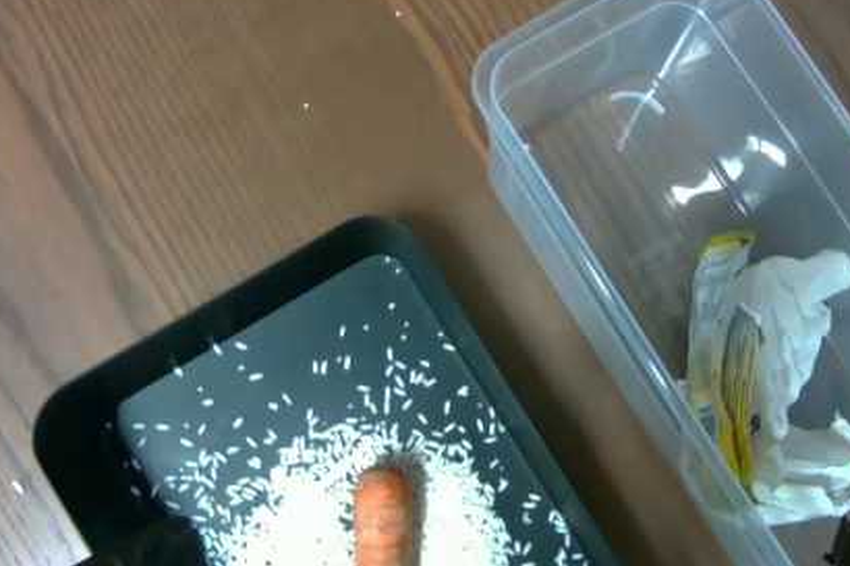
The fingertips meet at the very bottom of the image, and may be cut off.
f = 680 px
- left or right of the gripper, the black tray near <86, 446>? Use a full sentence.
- The black tray near <86, 446> lies to the gripper's left.
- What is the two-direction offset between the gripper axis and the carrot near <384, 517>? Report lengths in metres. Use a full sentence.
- In the gripper's own frame, pointing the fingers straight at the carrot near <384, 517> calls for a shift of 0.060 metres left and 0.150 metres down.
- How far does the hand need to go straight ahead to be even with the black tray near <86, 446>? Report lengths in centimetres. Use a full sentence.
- The gripper's remaining advance to be level with the black tray near <86, 446> is 18.3 centimetres.
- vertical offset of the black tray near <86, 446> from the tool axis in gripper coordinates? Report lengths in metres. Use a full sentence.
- The up/down offset of the black tray near <86, 446> from the tool axis, in the gripper's frame, is 0.123 metres down.
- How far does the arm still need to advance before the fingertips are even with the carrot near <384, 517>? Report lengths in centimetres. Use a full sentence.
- The remaining forward travel before the fingers are even with the carrot near <384, 517> is 16.7 centimetres.
